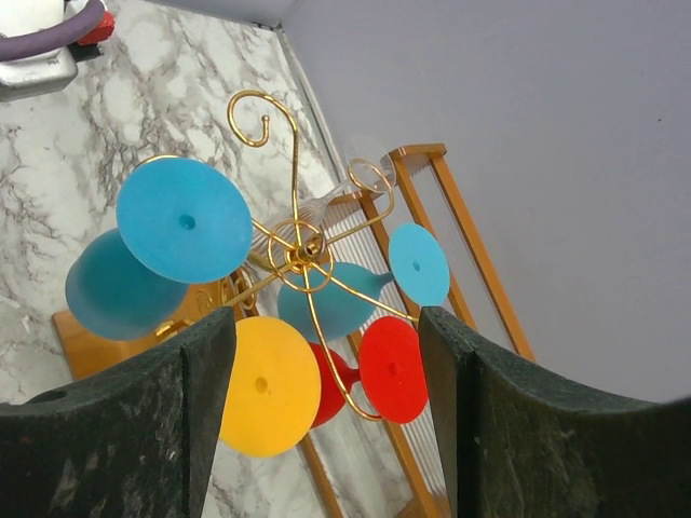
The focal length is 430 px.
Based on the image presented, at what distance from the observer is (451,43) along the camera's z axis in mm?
665

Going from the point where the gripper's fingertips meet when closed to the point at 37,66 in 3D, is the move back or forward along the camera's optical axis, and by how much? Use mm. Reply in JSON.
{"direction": "forward", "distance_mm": 62}

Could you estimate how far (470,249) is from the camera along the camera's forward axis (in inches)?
20.68

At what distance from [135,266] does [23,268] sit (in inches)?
11.64

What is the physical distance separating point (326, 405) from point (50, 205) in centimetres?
43.6

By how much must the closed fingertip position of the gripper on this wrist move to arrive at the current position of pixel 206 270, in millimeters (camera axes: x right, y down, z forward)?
(-70, -13, 83)

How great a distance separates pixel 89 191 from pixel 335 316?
0.37 meters

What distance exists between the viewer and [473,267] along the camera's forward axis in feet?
1.73

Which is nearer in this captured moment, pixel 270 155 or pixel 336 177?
pixel 270 155

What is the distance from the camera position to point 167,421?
89mm

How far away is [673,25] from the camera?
476 millimetres

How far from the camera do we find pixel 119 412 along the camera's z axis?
7.1cm

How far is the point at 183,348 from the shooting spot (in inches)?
4.03

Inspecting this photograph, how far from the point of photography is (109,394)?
75mm

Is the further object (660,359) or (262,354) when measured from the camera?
(660,359)

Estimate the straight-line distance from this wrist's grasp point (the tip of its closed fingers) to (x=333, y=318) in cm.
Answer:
26.7

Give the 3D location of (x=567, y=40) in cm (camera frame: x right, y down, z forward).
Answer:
(28.9, -29.0, 55.2)

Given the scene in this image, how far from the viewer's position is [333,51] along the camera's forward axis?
838 mm

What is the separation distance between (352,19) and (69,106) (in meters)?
0.51

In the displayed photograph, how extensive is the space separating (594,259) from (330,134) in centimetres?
54.3

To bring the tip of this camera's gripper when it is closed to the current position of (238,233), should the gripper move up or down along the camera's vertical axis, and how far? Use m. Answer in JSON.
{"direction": "up", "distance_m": 0.034}

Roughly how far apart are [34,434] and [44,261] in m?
0.53

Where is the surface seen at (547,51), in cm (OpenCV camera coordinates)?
(27.2, -28.5, 57.1)

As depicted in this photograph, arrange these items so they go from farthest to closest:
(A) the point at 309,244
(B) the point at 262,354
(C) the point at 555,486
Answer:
1. (A) the point at 309,244
2. (B) the point at 262,354
3. (C) the point at 555,486

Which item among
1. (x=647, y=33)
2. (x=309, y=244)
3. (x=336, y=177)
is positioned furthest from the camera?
(x=336, y=177)

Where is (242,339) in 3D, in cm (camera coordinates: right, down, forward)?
(-5.9, 4.4, 23.7)

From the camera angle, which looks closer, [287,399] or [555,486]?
[555,486]
